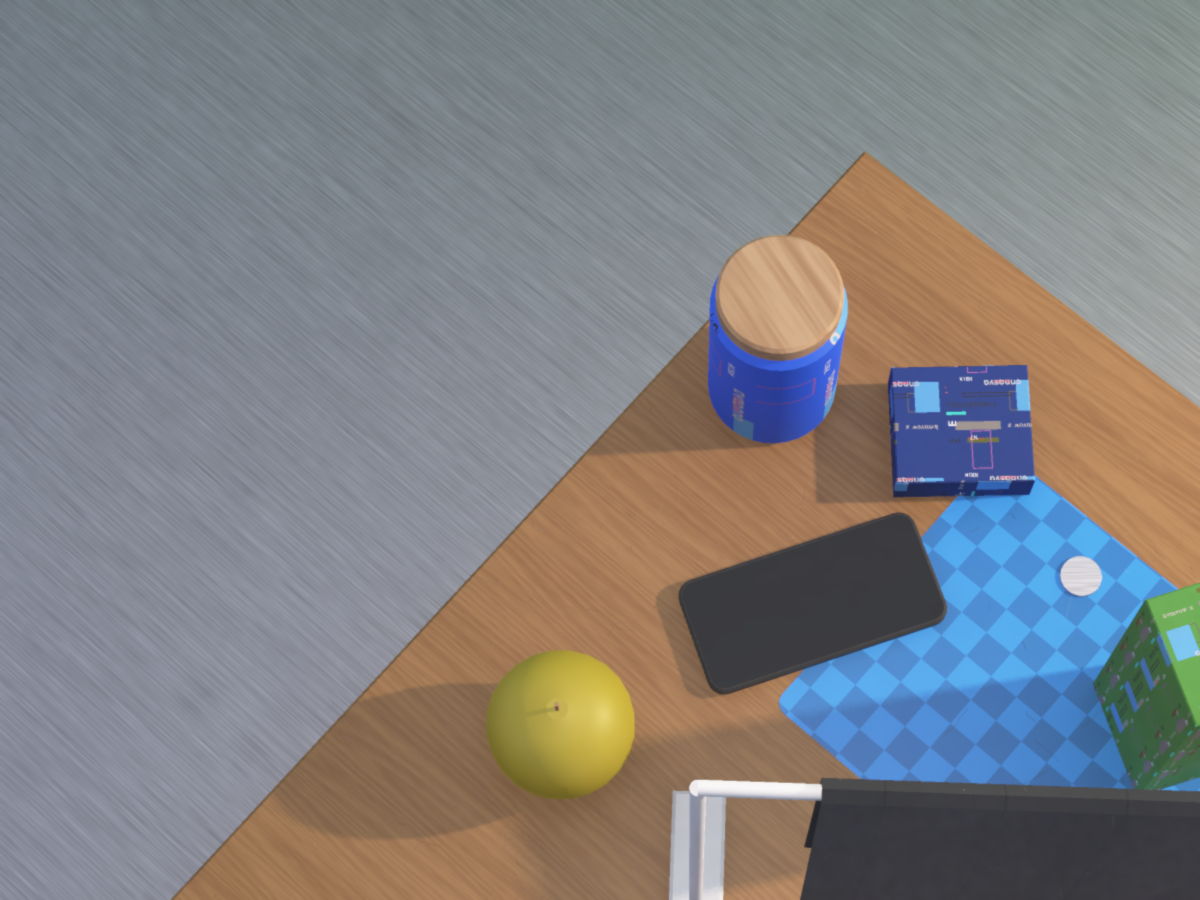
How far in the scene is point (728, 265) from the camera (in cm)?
140.9

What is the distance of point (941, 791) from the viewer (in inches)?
40.74

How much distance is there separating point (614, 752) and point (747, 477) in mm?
201

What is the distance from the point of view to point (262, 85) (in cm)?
260.9

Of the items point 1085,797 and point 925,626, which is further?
point 925,626

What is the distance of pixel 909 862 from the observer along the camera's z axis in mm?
1141

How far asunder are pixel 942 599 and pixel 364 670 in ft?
3.341

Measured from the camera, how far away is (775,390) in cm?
143.9

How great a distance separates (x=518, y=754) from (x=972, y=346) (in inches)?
14.84

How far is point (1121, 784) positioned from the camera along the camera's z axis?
145.8 cm

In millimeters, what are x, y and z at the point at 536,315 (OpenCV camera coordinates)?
(-62, -131, 2519)

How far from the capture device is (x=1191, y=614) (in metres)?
1.303

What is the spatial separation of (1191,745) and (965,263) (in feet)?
1.178

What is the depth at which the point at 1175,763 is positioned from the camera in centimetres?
137.9

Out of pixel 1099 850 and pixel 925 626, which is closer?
pixel 1099 850

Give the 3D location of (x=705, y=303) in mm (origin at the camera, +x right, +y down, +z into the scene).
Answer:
(103, -143, 2517)

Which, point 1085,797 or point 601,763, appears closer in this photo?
point 1085,797
